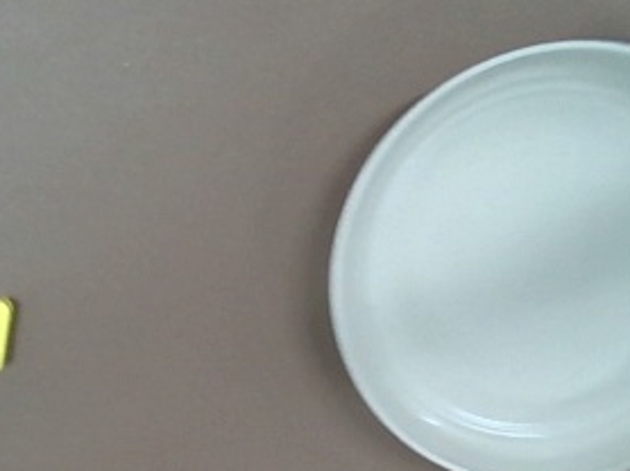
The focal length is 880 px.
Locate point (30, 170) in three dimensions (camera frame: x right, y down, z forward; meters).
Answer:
(-0.124, -0.027, 0.388)

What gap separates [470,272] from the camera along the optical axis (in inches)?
15.60

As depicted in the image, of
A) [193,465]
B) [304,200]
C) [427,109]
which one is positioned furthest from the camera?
[193,465]

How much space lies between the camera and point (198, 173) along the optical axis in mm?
390

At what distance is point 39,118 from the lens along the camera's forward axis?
0.384 m

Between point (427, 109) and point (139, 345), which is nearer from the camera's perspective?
point (427, 109)

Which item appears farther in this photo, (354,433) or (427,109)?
(354,433)

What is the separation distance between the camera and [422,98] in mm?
386

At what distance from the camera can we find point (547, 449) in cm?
40.9

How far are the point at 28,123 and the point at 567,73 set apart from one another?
0.228 metres

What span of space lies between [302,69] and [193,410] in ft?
0.540

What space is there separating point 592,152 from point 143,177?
19.5cm

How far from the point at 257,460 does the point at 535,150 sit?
194 millimetres

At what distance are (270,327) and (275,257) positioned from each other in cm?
3.3

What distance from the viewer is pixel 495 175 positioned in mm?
388

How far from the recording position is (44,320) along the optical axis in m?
0.402

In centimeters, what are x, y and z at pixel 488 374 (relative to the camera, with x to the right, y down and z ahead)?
(8.1, 6.5, 40.6)

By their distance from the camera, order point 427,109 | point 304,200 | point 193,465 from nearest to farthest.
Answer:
point 427,109 → point 304,200 → point 193,465

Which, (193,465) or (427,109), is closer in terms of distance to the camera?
(427,109)

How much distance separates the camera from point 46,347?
15.92 inches

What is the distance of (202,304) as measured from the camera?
0.402 m

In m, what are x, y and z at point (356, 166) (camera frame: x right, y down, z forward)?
(0.018, -0.029, 0.391)

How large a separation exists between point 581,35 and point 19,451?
1.047ft
